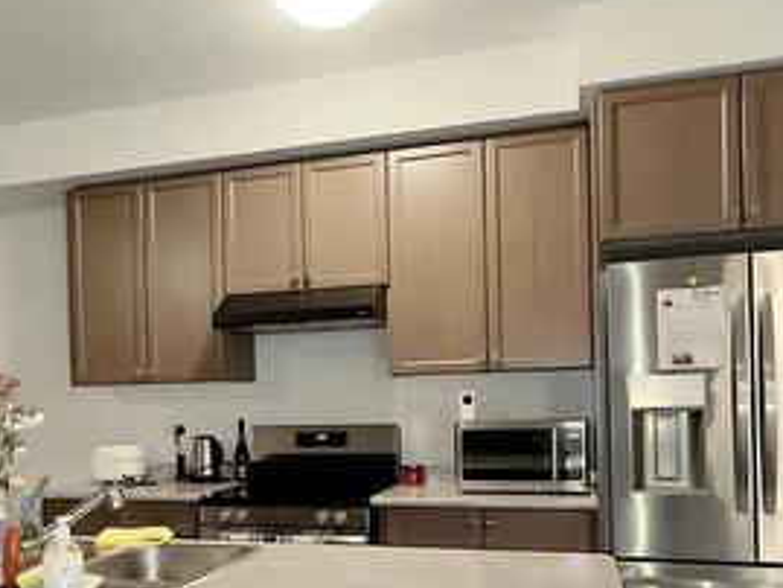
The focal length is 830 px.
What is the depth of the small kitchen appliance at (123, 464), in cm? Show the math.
Opposite edges: (91, 464), (147, 464)
Actual span ≈ 27.7 cm
Span in pixels = 147 - 91 = 56 px
Distance from the camera = focal length * actual span / span in pixels = 830 * 27.7 / 56 = 410.6 cm
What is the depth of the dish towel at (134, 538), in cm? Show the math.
Opposite edges: (94, 542), (173, 531)
Actual span ≈ 21.2 cm
Span in pixels = sqrt((173 - 94)^2 + (542 - 531)^2) = 80 px
Distance from the camera = focal length * actual span / span in pixels = 830 * 21.2 / 80 = 219.9 cm
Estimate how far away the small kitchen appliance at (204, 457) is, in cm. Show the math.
Opposite edges: (206, 433), (206, 482)
Actual span ≈ 24.9 cm
Span in pixels = 482 - 433 = 49 px
Distance from the camera = focal length * actual span / span in pixels = 830 * 24.9 / 49 = 421.8 cm
